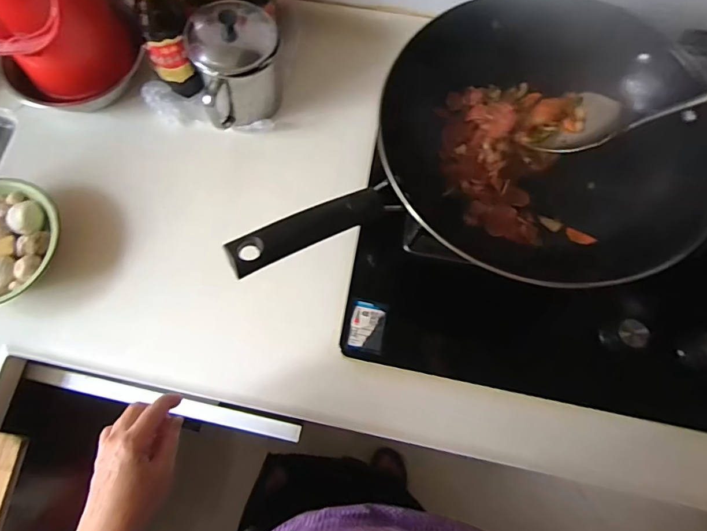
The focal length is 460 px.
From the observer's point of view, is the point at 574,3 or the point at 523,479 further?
the point at 523,479

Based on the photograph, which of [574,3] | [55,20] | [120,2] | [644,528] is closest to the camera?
[55,20]

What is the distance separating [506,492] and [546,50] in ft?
4.11

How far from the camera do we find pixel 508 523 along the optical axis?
1.42m

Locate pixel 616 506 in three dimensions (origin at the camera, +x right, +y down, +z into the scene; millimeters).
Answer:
(669, 624, 1346)

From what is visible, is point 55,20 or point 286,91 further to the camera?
point 286,91

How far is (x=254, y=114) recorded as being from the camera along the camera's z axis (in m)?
0.68

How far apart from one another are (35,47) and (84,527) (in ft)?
1.74

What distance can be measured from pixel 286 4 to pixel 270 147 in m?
0.23

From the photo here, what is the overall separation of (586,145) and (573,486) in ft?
3.90

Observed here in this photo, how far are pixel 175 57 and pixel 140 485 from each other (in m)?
0.53

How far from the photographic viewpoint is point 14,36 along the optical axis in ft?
1.58

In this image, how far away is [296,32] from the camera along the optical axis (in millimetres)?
706

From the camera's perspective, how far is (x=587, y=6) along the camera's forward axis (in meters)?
0.59

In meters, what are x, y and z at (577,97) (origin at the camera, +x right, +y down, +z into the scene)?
(0.248, -0.194, 0.557)

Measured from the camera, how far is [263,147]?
26.82 inches

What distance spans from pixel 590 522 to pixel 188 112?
143.2 cm

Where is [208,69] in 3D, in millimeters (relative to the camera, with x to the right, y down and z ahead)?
(-196, -260, 579)

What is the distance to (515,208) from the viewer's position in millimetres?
601

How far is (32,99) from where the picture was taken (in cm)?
63.6

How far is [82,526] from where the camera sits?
0.38 meters

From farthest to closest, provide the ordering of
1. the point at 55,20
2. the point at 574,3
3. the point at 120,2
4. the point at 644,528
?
the point at 644,528, the point at 120,2, the point at 574,3, the point at 55,20
